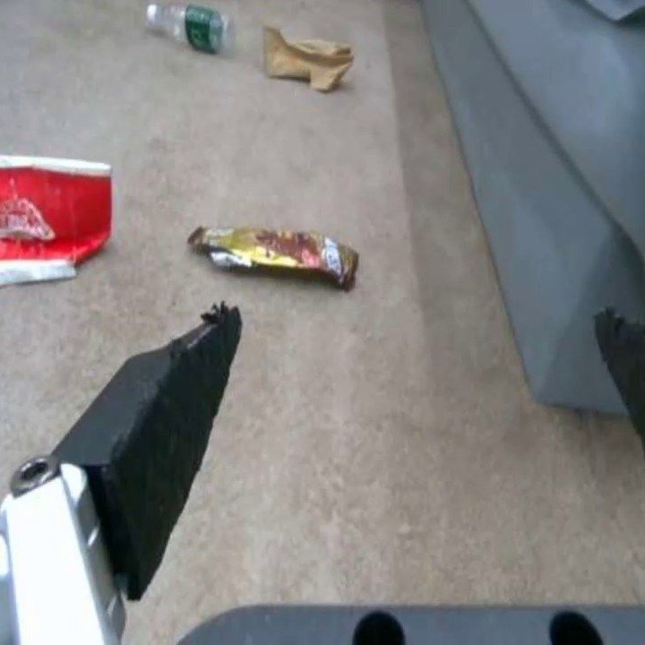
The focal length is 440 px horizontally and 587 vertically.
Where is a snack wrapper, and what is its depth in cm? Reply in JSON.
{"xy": [274, 253], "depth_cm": 50.8}
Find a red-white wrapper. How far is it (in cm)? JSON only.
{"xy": [30, 220], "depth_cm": 43.6}
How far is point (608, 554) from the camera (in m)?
0.387
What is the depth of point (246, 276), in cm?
51.6
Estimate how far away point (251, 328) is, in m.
0.470
